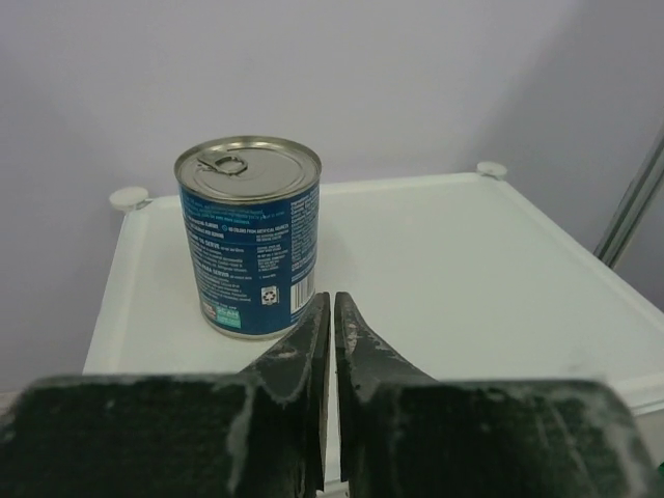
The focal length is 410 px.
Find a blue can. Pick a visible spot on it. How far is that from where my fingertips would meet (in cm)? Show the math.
Where the fingertips would meet: pixel (331, 300), depth ≈ 14.9 cm
Blue can: pixel (247, 187), depth ≈ 22.8 cm
Forward = object depth - fingertip depth = 22.8 - 14.9 = 7.9 cm
Right of the fingertips ≈ -4.9 cm
Down from the fingertips ≈ -5.4 cm
Straight-line distance = sqrt(forward^2 + right^2 + down^2) = sqrt(7.9^2 + (-4.9)^2 + (-5.4)^2) = 10.8 cm
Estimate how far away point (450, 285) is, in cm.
32.0
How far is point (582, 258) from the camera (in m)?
0.353
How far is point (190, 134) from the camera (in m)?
0.408
